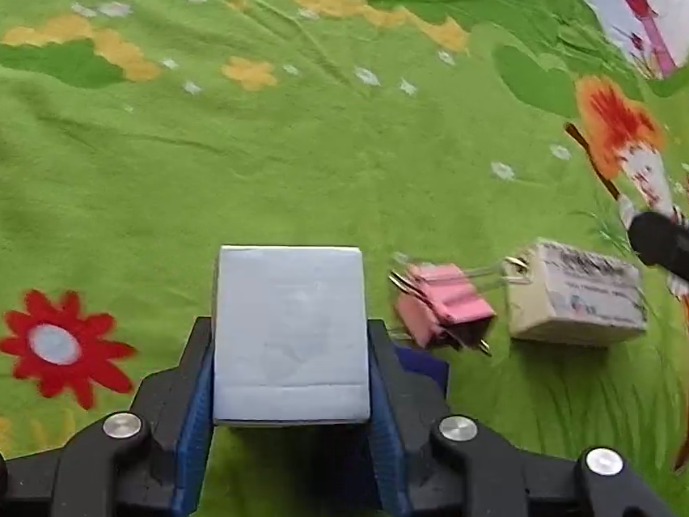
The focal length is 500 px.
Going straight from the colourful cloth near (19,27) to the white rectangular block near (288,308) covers 154 mm.
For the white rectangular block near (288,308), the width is 33 mm.
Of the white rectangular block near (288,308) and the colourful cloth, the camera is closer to the white rectangular block.
